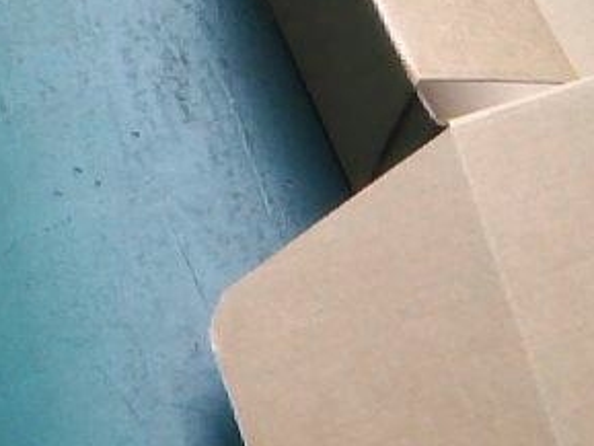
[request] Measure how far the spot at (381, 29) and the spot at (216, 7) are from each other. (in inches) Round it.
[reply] roughly 5 in
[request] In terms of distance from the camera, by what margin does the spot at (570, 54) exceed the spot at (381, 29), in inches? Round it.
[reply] roughly 5 in
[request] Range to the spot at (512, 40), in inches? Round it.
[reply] roughly 15 in
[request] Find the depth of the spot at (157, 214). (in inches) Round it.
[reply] roughly 17 in
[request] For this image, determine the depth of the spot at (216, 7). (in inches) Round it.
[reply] roughly 18 in
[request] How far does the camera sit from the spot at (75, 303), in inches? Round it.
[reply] roughly 16 in
